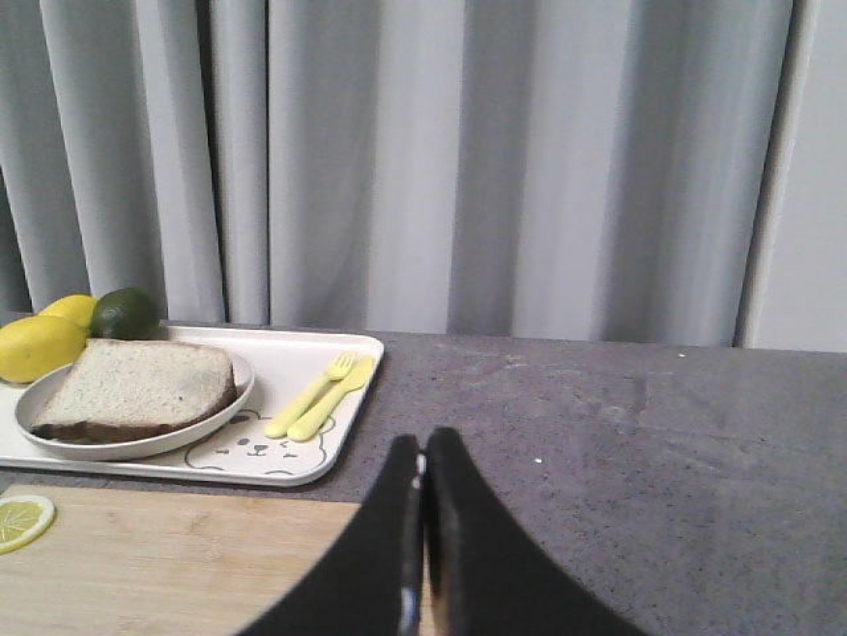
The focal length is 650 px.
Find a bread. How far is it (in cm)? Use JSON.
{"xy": [130, 390], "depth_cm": 54.5}
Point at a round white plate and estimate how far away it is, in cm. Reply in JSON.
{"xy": [43, 390], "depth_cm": 58.5}
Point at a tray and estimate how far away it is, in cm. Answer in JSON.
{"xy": [286, 358], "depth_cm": 70.4}
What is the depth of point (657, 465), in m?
0.528
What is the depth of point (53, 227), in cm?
83.2
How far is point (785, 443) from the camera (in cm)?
55.7
